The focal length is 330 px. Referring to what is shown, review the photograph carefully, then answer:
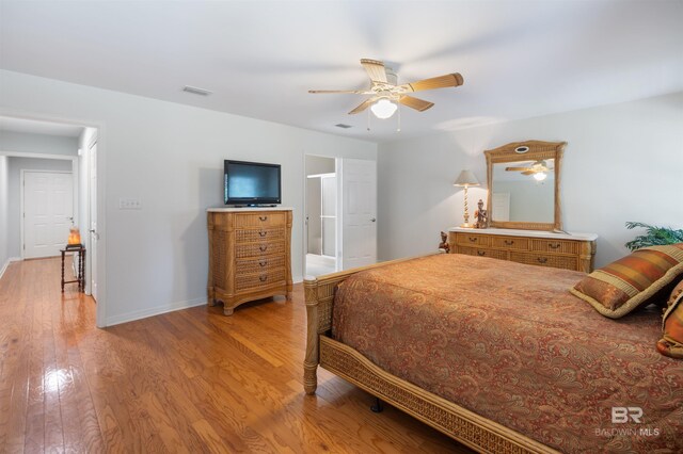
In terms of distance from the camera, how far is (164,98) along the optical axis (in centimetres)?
348

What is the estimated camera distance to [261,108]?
3807 millimetres

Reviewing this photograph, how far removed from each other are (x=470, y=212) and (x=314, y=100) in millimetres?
2809

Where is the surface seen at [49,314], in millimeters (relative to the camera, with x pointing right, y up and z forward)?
(-3144, -948, 3561)

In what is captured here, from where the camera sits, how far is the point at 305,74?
278cm

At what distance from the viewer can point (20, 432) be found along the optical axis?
1.78m

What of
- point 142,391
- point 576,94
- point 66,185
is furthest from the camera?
point 66,185

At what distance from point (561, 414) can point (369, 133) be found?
4572 millimetres

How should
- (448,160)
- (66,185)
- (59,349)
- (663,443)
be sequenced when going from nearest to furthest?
(663,443)
(59,349)
(448,160)
(66,185)

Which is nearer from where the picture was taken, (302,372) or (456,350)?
(456,350)

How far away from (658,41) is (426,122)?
7.94ft

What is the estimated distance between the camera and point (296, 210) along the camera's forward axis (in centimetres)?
486

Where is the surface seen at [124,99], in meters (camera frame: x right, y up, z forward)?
(-2.19, 1.28, 3.33)

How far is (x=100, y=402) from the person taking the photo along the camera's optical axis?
2.04m

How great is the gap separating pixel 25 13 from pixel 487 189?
4.82 m

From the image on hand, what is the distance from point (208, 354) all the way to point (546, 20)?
3308 mm

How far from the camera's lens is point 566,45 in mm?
2287

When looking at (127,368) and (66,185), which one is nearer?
(127,368)

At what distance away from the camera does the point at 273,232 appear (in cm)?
397

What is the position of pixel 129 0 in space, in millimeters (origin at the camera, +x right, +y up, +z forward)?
(-1156, 1238, 1804)

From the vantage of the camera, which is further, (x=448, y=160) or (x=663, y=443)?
(x=448, y=160)

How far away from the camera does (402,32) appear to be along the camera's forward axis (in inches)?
83.1

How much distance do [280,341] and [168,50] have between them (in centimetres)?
245
